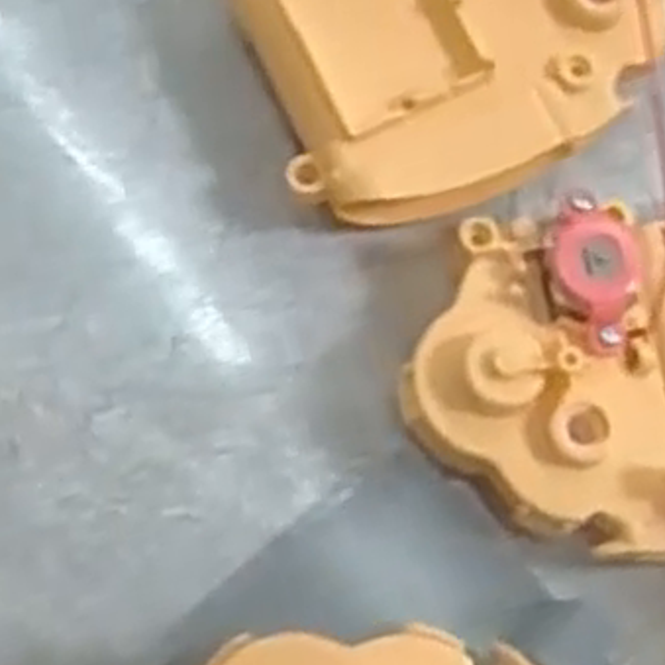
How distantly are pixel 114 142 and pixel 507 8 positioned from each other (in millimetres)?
93

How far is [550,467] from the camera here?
0.915ft

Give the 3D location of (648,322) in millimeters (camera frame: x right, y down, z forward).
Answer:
(64, -2, 285)

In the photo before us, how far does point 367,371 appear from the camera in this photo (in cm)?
30.9

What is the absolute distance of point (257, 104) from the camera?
1.051ft

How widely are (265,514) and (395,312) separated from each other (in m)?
0.052

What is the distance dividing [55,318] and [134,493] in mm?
42

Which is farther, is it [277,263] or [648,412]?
[277,263]

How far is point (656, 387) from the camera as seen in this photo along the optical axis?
0.284m

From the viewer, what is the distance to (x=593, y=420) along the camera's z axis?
27.6 cm

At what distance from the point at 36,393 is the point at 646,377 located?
0.425 ft

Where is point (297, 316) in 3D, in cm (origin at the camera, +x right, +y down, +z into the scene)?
(-0.8, -0.4, 31.3)

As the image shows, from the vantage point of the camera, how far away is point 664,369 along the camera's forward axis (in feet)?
0.932

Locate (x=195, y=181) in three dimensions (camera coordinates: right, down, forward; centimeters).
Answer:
(-3.1, -3.4, 31.9)

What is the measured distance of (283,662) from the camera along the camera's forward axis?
0.785ft

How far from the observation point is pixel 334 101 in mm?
286

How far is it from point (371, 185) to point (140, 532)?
8.9cm

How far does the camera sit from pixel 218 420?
1.010 feet
